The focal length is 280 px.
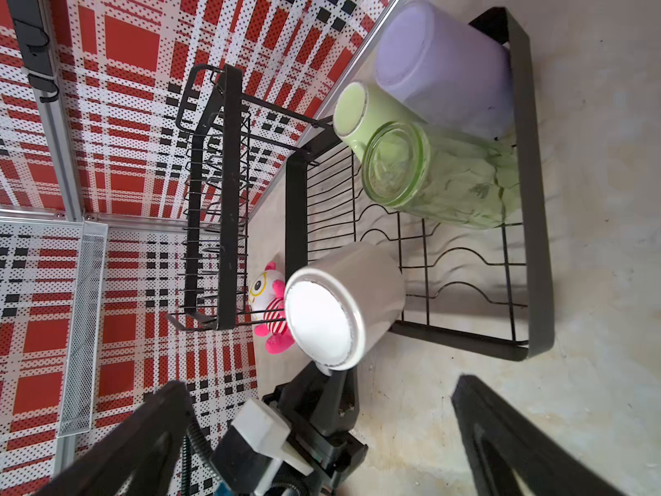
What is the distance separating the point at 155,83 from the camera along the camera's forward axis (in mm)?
498

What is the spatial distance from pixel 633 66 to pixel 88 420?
39.55 inches

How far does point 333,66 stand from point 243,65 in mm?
183

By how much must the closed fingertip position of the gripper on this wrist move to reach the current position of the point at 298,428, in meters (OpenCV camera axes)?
(-0.026, 0.106, 0.163)

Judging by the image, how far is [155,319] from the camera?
779mm

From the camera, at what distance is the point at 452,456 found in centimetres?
33.7

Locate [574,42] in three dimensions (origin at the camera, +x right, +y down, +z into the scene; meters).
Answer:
(0.224, -0.176, 0.261)

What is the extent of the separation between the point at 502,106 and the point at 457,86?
0.059 metres

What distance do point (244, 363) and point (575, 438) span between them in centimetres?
81.3

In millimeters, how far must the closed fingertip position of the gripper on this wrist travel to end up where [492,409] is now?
52

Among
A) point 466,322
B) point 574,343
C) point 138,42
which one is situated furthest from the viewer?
point 138,42

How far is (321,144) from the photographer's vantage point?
0.505 m

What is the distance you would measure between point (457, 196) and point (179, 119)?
53.3 centimetres

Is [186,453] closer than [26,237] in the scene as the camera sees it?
Yes

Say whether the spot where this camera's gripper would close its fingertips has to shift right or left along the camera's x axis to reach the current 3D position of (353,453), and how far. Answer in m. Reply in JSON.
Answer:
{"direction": "right", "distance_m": 0.024}

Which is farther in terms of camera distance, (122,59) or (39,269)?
(39,269)

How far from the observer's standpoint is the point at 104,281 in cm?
69.4

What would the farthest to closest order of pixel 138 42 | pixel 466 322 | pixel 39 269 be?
pixel 39 269 → pixel 138 42 → pixel 466 322

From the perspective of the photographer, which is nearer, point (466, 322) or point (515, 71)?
point (515, 71)

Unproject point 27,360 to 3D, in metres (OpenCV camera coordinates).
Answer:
(-0.693, 0.239, 0.608)

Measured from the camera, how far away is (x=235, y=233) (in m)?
0.285

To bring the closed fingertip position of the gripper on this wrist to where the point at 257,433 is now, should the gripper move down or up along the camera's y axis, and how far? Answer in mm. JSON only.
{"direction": "down", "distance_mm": 74}

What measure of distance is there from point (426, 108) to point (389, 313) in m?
0.173

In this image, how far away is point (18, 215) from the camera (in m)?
0.672

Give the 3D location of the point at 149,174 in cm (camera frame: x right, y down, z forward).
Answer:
(-46.6, -17.6, 69.0)

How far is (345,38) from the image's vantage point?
0.528 metres

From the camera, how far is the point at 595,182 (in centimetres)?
24.7
